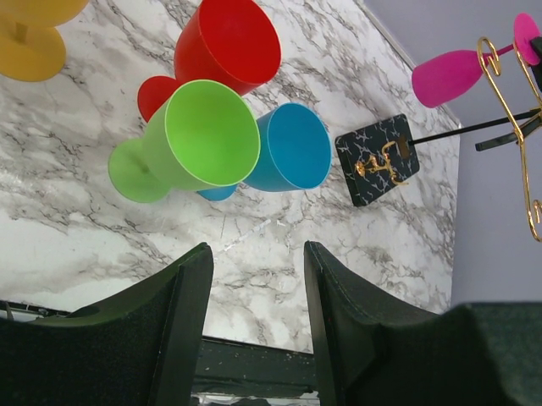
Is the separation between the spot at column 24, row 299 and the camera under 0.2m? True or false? false
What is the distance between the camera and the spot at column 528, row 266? 0.788m
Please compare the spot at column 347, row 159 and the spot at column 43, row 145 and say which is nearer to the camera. the spot at column 43, row 145
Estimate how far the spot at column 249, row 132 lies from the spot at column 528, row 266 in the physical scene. 0.832m
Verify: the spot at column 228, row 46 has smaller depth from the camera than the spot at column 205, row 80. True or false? false
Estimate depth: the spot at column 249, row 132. 0.287m
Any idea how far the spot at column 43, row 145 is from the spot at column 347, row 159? 0.460m
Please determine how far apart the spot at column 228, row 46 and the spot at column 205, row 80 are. 0.090m
